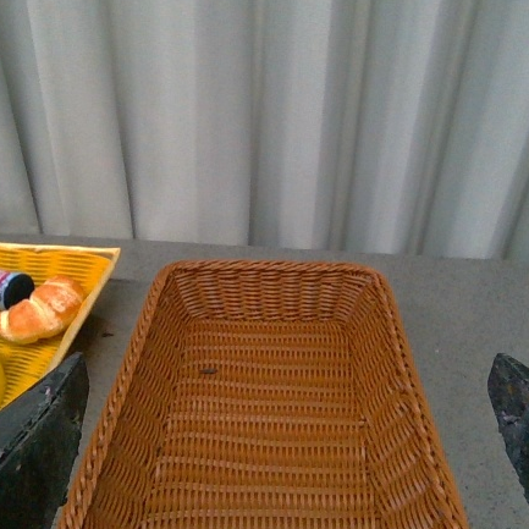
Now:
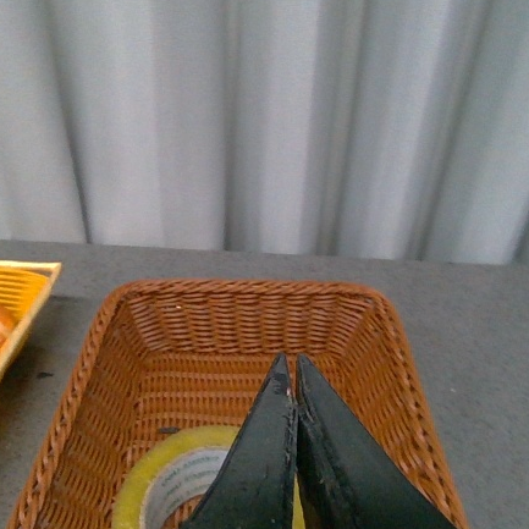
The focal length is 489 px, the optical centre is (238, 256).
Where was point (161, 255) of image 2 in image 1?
[196, 249]
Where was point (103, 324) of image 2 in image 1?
[157, 291]
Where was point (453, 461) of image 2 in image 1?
[433, 399]
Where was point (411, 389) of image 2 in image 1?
[397, 336]
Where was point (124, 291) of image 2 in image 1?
[172, 268]
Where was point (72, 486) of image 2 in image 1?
[141, 399]
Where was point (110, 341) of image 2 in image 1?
[162, 304]
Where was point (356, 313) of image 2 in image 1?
[357, 287]
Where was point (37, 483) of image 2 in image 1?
[119, 390]
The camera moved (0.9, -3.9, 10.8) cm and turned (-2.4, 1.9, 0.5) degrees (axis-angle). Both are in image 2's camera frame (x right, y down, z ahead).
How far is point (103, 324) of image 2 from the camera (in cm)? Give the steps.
Match in image 1: (157, 291)
Lens distortion: small
Corrected for the turn = (157, 291) rotated by (2.4, -1.9, -0.5) degrees = (141, 271)
Shift in y = 271 - 324 = -53 px
Pixels from centre = 271 - 256 = 15 px
Depth = (focal length * move down - pixels from centre * move ahead) / shift = (489 * (-3.9) - 15 * 10.8) / (-53) = (-1907.1 - 162) / (-53) = -2069.1 / (-53) = 39.0 cm
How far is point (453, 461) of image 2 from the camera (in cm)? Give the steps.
Match in image 1: (433, 399)
Lens distortion: small
Corrected for the turn = (433, 399) rotated by (2.4, -1.9, -0.5) degrees = (414, 374)
Shift in y = 374 - 461 = -87 px
Pixels from centre = 374 - 256 = 118 px
Depth = (focal length * move down - pixels from centre * move ahead) / shift = (489 * (-3.9) - 118 * 10.8) / (-87) = (-1907.1 - 1274.4) / (-87) = -3181.5 / (-87) = 36.6 cm
